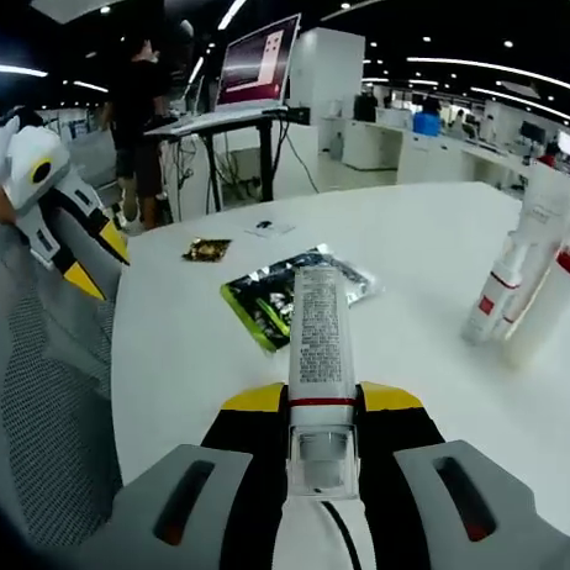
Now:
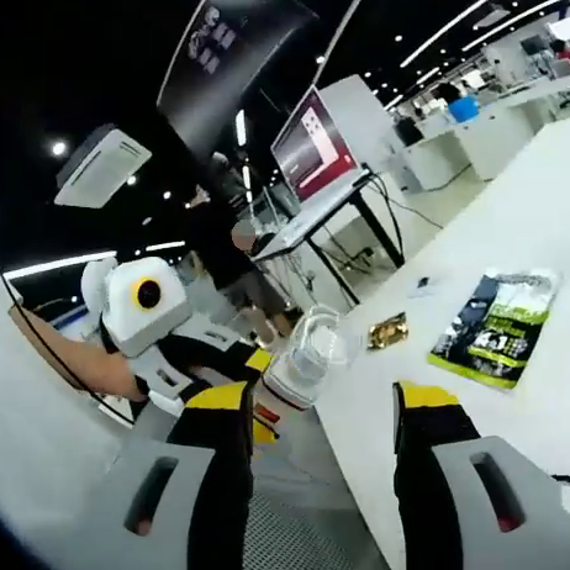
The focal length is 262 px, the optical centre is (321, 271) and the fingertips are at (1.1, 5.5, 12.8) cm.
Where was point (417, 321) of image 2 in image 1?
[236, 253]
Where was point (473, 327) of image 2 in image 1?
[274, 282]
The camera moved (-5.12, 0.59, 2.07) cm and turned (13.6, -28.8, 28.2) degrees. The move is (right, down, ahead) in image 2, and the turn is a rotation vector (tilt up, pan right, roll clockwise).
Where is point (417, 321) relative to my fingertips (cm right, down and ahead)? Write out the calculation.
In image 1: (236, 253)
Lens distortion: too large to triangulate
Estimated depth ≈ 33.1 cm
Right of the camera ≈ 12.9 cm
Down from the camera ≈ 6.7 cm
Offset = (right, down, depth) - fingertips = (12.9, 6.7, 33.1) - (1.1, 5.5, 12.8) = (11.8, 1.2, 20.3) cm
If I closed now, would that point be between the fingertips? no
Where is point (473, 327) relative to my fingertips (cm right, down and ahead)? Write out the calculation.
In image 1: (274, 282)
Lens distortion: too large to triangulate
Estimated depth ≈ 24.7 cm
Right of the camera ≈ 16.6 cm
Down from the camera ≈ 6.1 cm
Offset = (right, down, depth) - fingertips = (16.6, 6.1, 24.7) - (1.1, 5.5, 12.8) = (15.5, 0.6, 11.9) cm
If I closed now, would that point be between the fingertips? no
